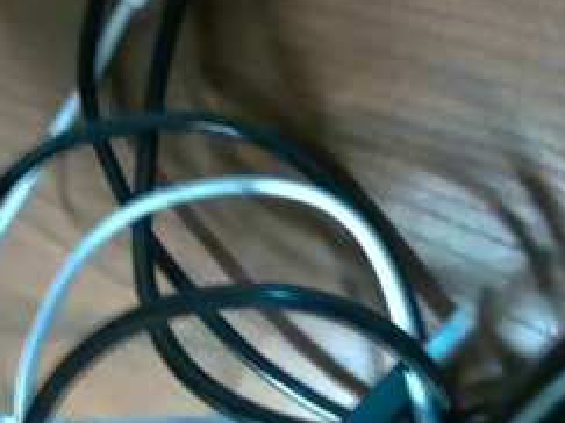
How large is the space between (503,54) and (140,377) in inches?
5.02

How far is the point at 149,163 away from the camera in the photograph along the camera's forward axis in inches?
7.35

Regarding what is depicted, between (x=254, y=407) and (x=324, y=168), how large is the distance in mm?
53

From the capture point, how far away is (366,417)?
0.148m

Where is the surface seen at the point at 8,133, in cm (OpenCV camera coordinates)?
(-7.8, -2.2, 22.6)

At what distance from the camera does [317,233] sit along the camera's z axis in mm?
169

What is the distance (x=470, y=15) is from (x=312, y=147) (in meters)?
0.044

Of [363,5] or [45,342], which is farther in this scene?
[45,342]

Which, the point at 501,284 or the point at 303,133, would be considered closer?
the point at 501,284

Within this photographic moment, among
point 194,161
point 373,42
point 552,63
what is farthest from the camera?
point 194,161

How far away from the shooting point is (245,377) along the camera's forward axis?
18.5cm

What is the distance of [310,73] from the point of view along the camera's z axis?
16.6cm

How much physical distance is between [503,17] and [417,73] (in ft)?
0.065

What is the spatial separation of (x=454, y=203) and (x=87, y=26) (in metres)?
0.101

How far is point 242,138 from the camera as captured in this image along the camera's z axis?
0.550ft

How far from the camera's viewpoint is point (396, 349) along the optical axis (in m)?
0.142

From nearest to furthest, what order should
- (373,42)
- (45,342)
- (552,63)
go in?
(552,63) → (373,42) → (45,342)

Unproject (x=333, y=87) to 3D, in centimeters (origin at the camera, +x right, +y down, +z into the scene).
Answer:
(1.1, -2.6, 16.3)

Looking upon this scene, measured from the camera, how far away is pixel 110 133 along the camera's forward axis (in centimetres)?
18.1

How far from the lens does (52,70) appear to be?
21.2 centimetres

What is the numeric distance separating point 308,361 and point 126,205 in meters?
0.056

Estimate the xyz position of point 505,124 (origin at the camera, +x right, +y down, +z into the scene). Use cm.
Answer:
(4.3, -1.6, 14.3)
